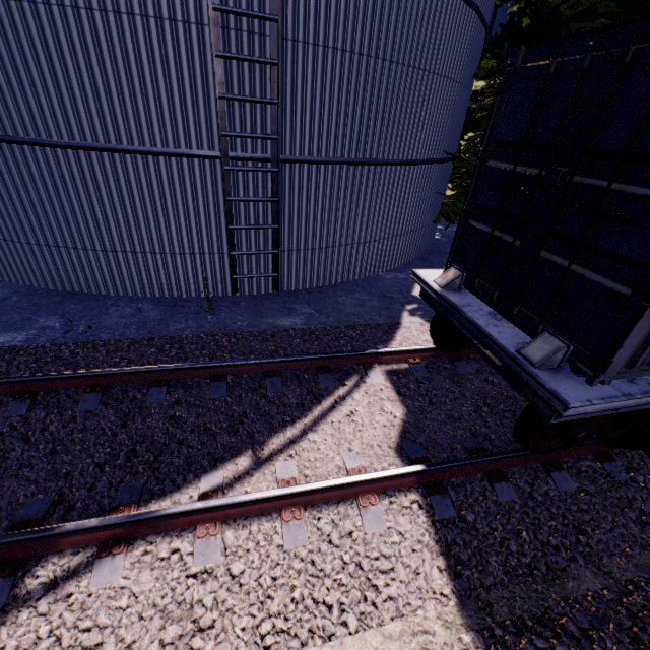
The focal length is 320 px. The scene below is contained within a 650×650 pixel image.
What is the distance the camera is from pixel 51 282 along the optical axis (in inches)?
268

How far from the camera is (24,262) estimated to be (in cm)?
664

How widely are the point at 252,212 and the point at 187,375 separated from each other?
3.51 metres

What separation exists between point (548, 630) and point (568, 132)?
4333 millimetres

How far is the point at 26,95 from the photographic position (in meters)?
5.07

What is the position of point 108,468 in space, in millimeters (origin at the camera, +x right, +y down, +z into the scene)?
(-2297, 1523, 3443)

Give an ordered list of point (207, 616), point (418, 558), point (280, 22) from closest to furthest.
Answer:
point (207, 616), point (418, 558), point (280, 22)

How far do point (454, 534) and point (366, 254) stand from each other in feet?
21.2

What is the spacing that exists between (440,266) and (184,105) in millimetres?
7627

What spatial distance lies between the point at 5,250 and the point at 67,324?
248 centimetres

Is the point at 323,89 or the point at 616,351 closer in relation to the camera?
the point at 616,351

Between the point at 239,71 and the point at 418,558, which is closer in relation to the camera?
the point at 418,558

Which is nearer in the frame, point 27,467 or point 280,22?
point 27,467

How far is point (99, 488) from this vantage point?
3258mm

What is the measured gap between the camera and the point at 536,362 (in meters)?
3.09

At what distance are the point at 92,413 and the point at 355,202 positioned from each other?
627 centimetres

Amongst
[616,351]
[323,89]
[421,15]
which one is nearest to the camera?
[616,351]

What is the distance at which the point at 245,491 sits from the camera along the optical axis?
3342 mm

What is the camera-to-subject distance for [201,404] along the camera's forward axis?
4.30m

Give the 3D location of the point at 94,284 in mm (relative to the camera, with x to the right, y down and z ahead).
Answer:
(-4789, -835, 6766)

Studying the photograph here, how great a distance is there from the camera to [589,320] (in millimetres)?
2936

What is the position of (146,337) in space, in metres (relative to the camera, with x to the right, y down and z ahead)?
(-3.09, 0.22, 5.63)

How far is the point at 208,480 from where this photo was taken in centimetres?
339
